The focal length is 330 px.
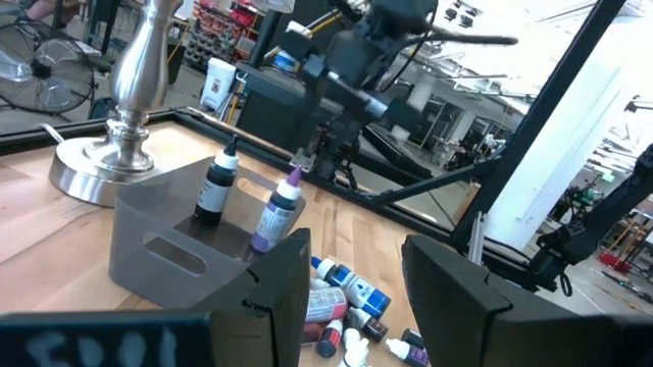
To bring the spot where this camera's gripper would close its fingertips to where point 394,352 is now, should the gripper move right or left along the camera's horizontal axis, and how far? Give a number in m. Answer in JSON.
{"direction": "right", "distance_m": 0.061}

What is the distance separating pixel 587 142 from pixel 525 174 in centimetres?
59.1

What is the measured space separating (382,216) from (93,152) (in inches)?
22.23

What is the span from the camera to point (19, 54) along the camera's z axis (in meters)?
1.93

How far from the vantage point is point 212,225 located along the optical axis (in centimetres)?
45.0

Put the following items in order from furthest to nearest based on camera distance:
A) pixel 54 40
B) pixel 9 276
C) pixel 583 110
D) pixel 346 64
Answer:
pixel 583 110
pixel 54 40
pixel 346 64
pixel 9 276

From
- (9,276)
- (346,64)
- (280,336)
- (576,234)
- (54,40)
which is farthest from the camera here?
(54,40)

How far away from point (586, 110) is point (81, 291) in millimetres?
3890

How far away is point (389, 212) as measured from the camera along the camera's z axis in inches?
30.86

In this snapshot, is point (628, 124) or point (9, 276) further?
point (628, 124)

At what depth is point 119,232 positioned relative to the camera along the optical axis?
0.28 metres

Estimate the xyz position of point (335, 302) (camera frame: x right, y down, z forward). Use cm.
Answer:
(0.6, 12.5, 35.7)

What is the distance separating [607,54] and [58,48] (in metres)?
4.27

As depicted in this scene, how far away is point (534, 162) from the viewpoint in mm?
3260

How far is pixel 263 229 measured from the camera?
43.1 centimetres

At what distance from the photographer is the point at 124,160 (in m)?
0.41

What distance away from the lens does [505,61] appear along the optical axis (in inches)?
142.43

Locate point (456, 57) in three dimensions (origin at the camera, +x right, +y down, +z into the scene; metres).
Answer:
(1.438, -1.461, 3.718)

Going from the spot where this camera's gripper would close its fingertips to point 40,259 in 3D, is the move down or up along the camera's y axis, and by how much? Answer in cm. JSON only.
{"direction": "down", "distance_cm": 4.7}

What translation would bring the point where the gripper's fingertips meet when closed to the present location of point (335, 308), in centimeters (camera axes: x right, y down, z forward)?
(-0.4, 11.0, 24.0)

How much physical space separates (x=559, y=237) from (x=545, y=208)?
2.98m

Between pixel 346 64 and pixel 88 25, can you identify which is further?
pixel 88 25

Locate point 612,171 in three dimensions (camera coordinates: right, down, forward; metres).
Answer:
(2.957, -0.155, 3.410)

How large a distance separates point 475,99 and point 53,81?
12.608 feet

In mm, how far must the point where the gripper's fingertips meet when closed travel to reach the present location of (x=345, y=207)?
601

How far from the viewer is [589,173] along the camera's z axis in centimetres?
347.4

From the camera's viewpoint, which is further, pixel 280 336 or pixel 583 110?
pixel 583 110
